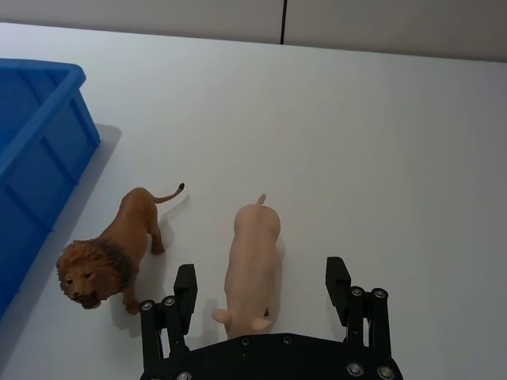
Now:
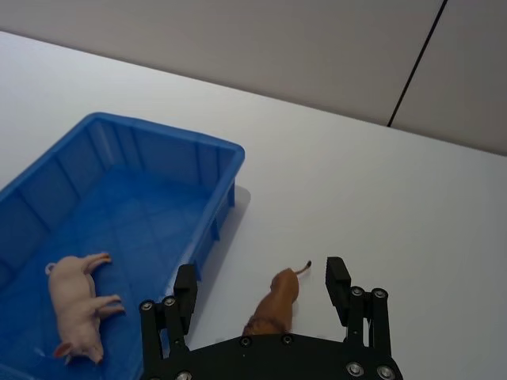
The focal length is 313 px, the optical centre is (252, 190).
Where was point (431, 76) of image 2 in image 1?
out of view
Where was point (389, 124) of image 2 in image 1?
[281, 42]
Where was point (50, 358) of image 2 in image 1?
out of view
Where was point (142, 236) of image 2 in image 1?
out of view
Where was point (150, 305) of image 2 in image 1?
on the gripper
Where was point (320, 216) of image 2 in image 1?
[202, 140]
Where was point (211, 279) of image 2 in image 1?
[66, 228]
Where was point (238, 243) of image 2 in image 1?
[103, 184]
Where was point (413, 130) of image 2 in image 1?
[305, 43]
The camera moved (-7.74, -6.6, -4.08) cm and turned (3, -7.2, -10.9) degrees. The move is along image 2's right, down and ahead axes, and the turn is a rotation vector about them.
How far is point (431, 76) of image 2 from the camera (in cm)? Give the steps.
Same point in image 1: out of view, so can't triangulate
Estimated depth ≈ 39.8 cm
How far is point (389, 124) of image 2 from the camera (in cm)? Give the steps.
Same point in image 1: (281, 42)
Lens distortion: small
Corrected for the turn = (281, 42) rotated by (-3, 7.2, 10.9) degrees = (346, 70)
Shift in y = 70 - 124 = -54 px
Pixels from centre = 70 - 190 = -120 px
Depth = (focal length × move down - pixels from centre × move ahead) / shift = (313 × (-6.6) - (-120) × (-4.08)) / (-54) = (-2065.8 - 489.6) / (-54) = -2555.4 / (-54) = 47.3 cm
